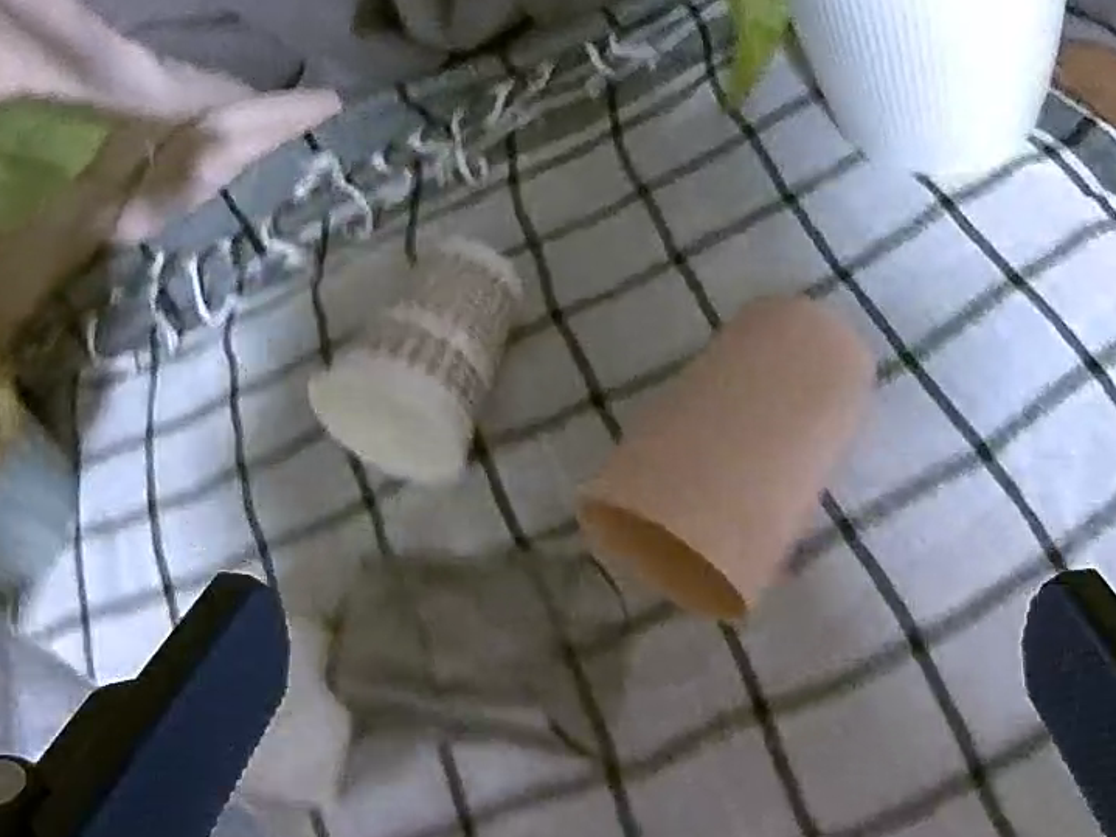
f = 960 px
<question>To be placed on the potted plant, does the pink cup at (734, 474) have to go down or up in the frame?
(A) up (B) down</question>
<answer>A</answer>
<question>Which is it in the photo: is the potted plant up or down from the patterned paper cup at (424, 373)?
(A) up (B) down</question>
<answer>A</answer>
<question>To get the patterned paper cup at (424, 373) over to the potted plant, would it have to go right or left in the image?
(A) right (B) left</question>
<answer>A</answer>
